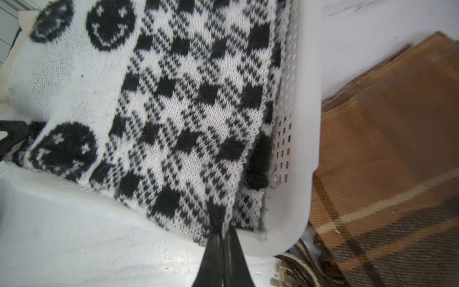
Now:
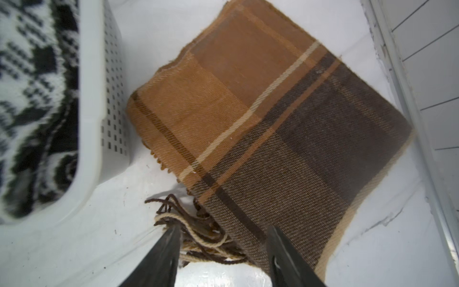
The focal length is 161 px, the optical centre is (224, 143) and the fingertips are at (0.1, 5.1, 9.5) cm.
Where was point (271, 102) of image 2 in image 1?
[457, 187]
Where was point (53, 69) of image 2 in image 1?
[257, 106]
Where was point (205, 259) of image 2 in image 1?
out of view
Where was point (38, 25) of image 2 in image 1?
[256, 66]
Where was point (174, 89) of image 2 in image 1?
[329, 136]
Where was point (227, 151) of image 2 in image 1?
[385, 226]
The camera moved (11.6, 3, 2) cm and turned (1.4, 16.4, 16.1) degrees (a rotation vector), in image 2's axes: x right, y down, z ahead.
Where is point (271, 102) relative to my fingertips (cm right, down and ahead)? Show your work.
Same point in image 1: (457, 187)
Lens distortion: small
Without the rotation = (457, 187) rotated by (-1.4, -16.4, -16.1) degrees = (357, 135)
Shift in x = 357 - 271 = 86 px
Pixels from centre = 357 - 224 = 133 px
Depth = (focal length * move right - pixels from centre * move ahead) / shift = (161 * 11.6 - 133 * 2) / 86 = (1867.6 - 266) / 86 = 1601.6 / 86 = 18.6 cm
Right of the camera ≈ 5.4 cm
Down from the camera ≈ -4.4 cm
From the fingertips = (right, down, depth) - fingertips = (5.4, -4.4, 18.6) - (0.1, 5.1, 9.5) = (5.3, -9.5, 9.1) cm
Would closing now pinch that exact spot? no
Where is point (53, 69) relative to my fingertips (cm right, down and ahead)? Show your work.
Same point in image 1: (257, 106)
Lens distortion: small
Without the rotation = (257, 106) rotated by (-1.4, -16.4, -16.1) degrees = (200, 109)
Shift in x = 200 - 53 = 147 px
Pixels from centre = 200 - 224 = -24 px
Depth = (focal length * move right - pixels from centre * move ahead) / shift = (161 * 11.6 - (-24) * 2) / 147 = (1867.6 - (-48)) / 147 = 1915.6 / 147 = 13.0 cm
Right of the camera ≈ -13.9 cm
Down from the camera ≈ -5.6 cm
From the fingertips = (right, down, depth) - fingertips = (-13.9, -5.6, 13.0) - (0.1, 5.1, 9.5) = (-14.0, -10.7, 3.5) cm
Would closing now pinch that exact spot? no
